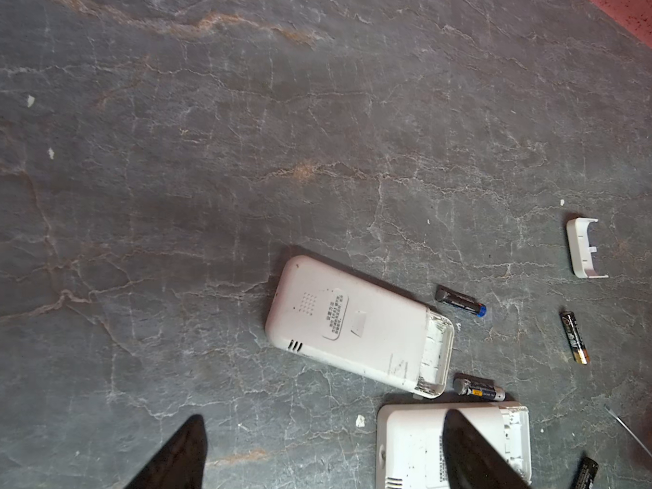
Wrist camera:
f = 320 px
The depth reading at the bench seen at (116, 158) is 18.6 cm.
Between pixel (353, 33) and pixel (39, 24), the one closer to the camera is pixel (39, 24).
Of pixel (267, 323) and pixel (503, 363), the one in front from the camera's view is pixel (267, 323).
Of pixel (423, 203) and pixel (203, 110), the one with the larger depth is pixel (423, 203).
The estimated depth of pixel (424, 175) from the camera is 26.8 cm.
